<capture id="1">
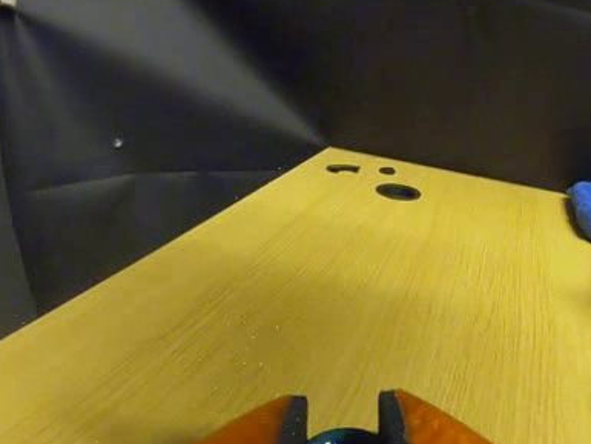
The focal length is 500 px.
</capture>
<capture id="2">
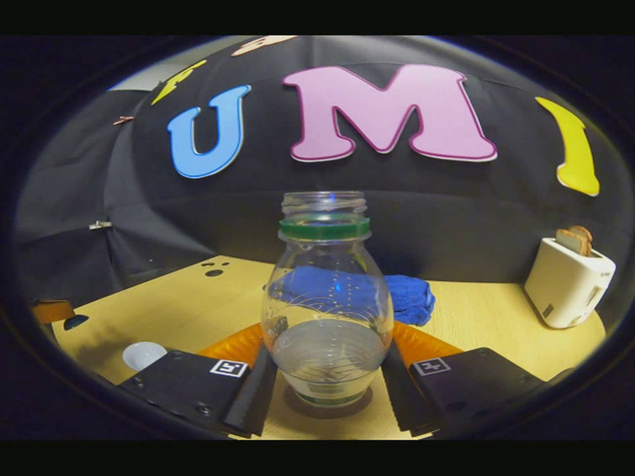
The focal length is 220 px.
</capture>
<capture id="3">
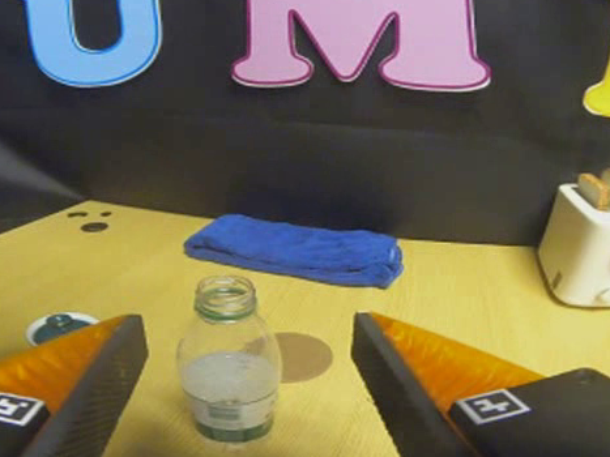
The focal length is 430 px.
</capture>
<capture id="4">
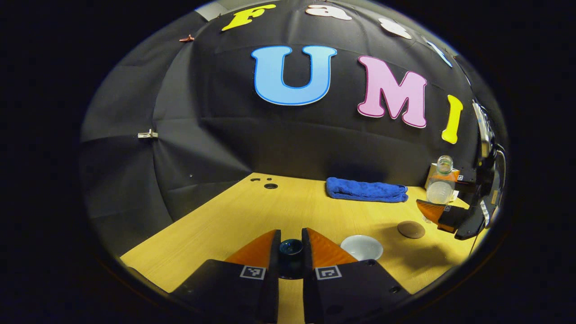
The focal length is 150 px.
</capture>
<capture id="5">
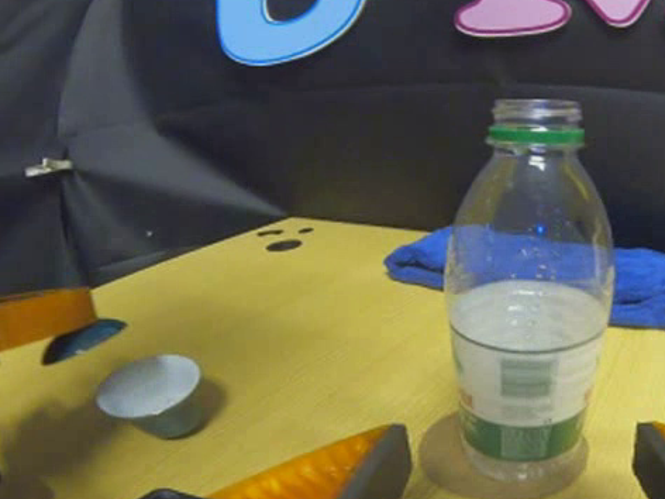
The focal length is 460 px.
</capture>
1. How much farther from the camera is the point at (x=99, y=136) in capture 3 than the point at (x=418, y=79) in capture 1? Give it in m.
0.140 m.
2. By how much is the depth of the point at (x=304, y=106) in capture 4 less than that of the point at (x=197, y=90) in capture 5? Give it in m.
0.296 m.
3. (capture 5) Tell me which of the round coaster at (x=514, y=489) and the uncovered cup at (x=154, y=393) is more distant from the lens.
The uncovered cup.
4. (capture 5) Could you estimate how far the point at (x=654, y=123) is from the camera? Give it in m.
0.365 m.
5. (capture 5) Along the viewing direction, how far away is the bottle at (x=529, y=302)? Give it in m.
0.151 m.
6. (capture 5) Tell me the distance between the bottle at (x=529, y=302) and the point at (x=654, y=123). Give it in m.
0.379 m.
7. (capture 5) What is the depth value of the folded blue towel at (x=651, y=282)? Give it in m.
0.344 m.
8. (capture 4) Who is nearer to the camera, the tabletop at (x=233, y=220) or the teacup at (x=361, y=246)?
The teacup.
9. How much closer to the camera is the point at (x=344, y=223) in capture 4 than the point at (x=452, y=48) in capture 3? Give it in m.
0.214 m.
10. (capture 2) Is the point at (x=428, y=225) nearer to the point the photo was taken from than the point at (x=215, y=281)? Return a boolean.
True
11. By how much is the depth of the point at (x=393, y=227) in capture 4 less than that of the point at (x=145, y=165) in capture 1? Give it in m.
0.454 m.
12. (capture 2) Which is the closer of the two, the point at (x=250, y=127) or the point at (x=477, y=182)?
The point at (x=477, y=182).
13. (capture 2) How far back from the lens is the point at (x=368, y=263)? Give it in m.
0.093 m.
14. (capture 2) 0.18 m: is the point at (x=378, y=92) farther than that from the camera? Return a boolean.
True
